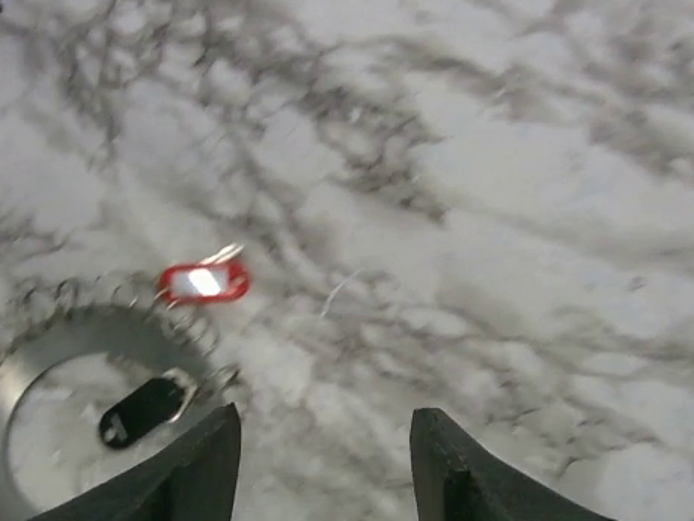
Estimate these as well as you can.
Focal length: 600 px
Estimate the camera's range to the red-tagged key at [203, 282]. I need it in centimeters. Return JSON. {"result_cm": 32}
Can you estimate how wide the black-tagged key at [157, 402] actually is (centimeters)? Return JSON. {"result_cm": 2}
How long is the red-tagged key at [203, 282] from one end to the other (centimeters)? Return JSON. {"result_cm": 5}
